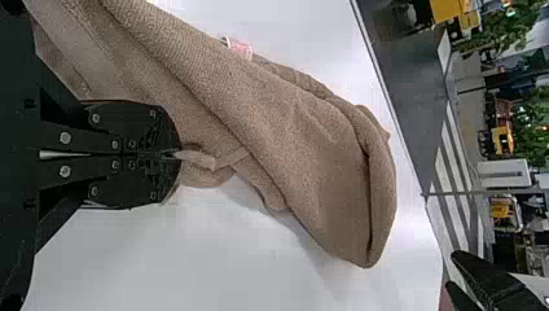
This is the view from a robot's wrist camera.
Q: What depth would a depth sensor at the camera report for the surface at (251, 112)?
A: The distance from the camera to the surface at (251, 112) comes out to 224 millimetres.
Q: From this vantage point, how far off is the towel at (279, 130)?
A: From where the picture was taken, the towel at (279, 130) is about 250 millimetres away.
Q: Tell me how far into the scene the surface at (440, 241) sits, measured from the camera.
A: The surface at (440, 241) appears at a camera distance of 3765 millimetres.
